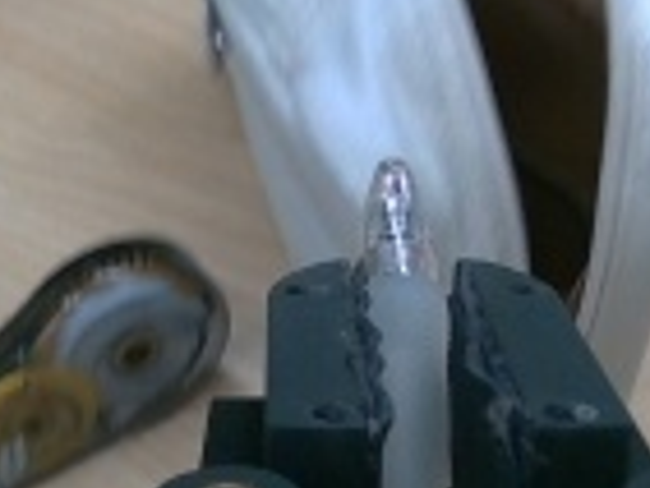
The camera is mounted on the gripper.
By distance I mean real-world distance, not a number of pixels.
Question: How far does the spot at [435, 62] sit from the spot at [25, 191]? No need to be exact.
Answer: distance from the spot at [25, 191] to the spot at [435, 62] is roughly 19 cm

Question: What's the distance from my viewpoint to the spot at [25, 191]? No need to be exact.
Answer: By my estimate, the spot at [25, 191] is 31 cm from the camera.

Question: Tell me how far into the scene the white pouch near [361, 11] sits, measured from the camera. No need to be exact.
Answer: From the viewpoint of this photo, the white pouch near [361, 11] is 16 cm away.

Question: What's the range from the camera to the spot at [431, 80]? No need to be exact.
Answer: From where the picture was taken, the spot at [431, 80] is about 15 cm away.

